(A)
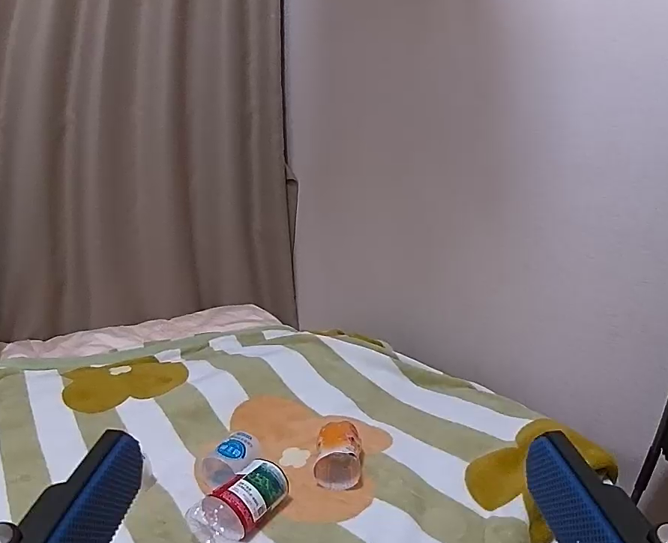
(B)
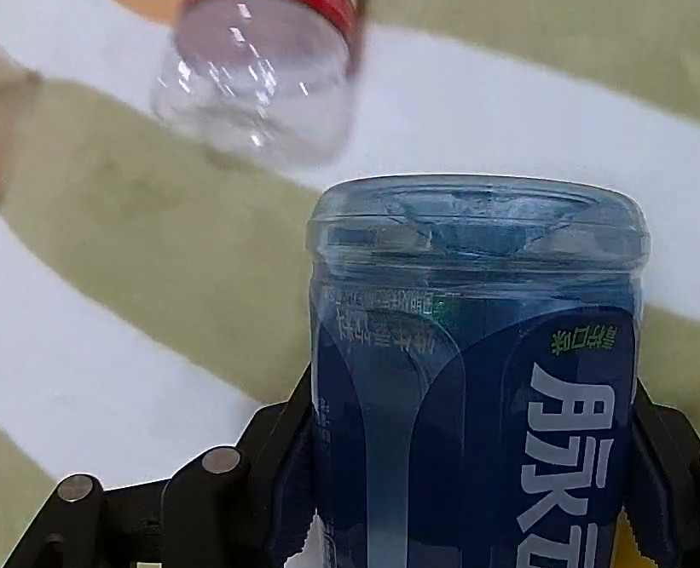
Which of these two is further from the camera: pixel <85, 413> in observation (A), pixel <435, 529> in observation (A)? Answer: pixel <85, 413> in observation (A)
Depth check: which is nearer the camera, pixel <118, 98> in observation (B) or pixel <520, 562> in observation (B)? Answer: pixel <520, 562> in observation (B)
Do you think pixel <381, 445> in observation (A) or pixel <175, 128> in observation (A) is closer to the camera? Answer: pixel <381, 445> in observation (A)
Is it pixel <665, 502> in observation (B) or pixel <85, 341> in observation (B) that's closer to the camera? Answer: pixel <665, 502> in observation (B)
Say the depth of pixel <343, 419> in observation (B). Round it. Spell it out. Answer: nine centimetres
